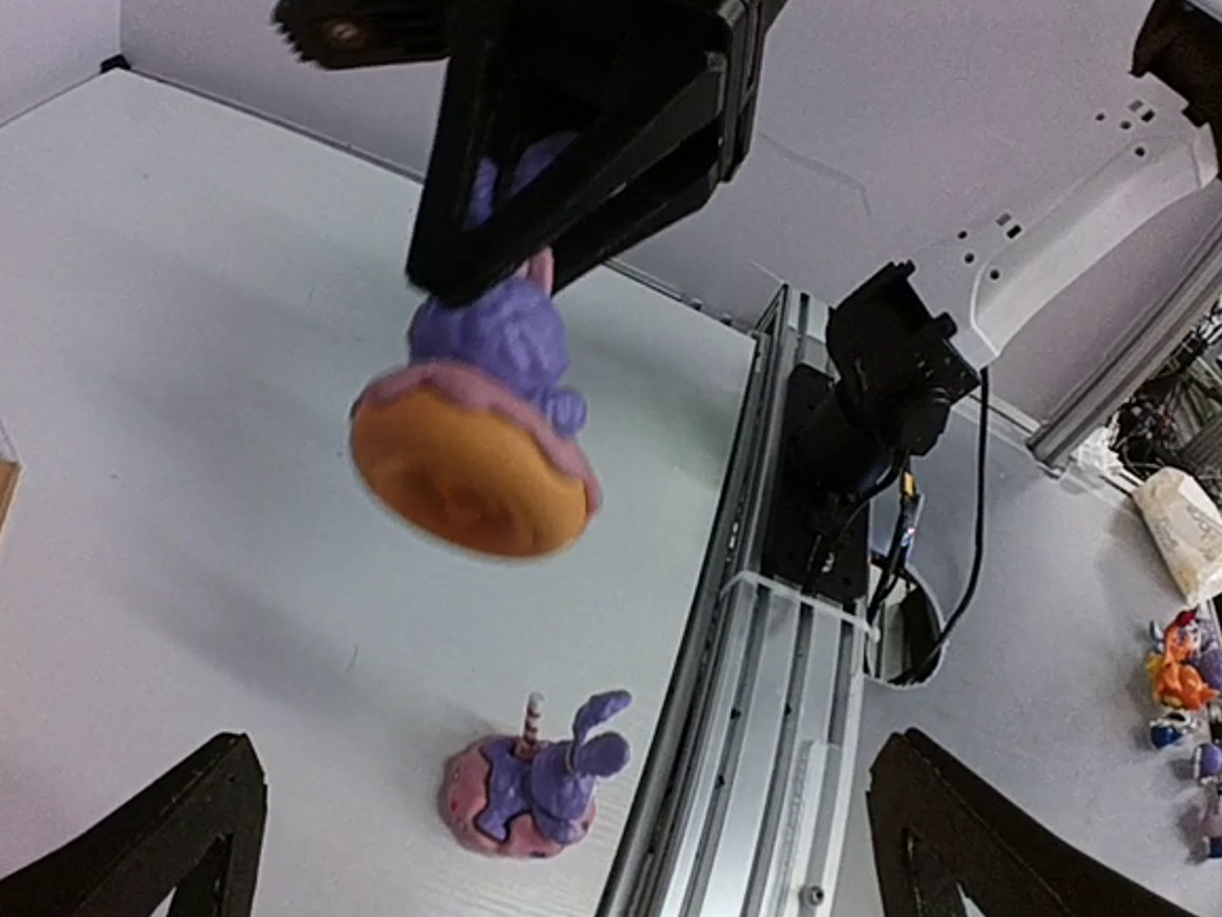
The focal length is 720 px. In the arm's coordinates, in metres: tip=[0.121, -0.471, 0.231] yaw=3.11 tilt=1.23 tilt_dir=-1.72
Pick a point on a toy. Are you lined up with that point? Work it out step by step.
Toy: at (517, 795)
Going straight down, the gripper lands at: (401, 902)
Offset right in the picture: about 0.040 m
Offset up in the picture: about 0.046 m
Picture right, in the arm's axes = (cos(yaw), sin(yaw)) = (cos(3.11), sin(3.11)) = (-1.000, 0.032)
Picture up, in the arm's axes = (-sin(yaw), cos(yaw)) = (-0.032, -1.000)
Move = offset right * picture right + offset up * picture up = 0.040 * (-1.000, 0.032) + 0.046 * (-0.032, -1.000) = (-0.041, -0.045) m
New position = tip + move = (0.121, -0.471) + (-0.041, -0.045) = (0.080, -0.516) m
Length of the move = sqrt((-0.041)^2 + (-0.045)^2) = 0.061 m
Lined up (within 0.02 m)? 0.061 >= 0.02, so no
